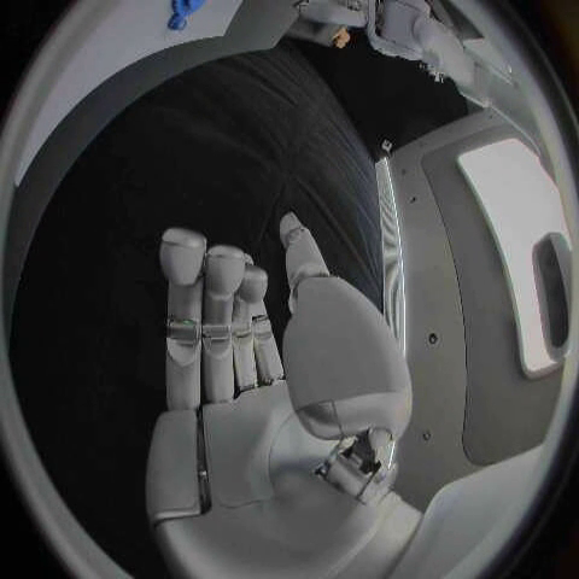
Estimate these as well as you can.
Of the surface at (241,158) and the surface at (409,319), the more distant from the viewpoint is the surface at (409,319).
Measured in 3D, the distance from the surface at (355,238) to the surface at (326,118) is 3.7 feet.
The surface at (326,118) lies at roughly 4.4 feet from the camera.
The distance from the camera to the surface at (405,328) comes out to 4.5 feet.
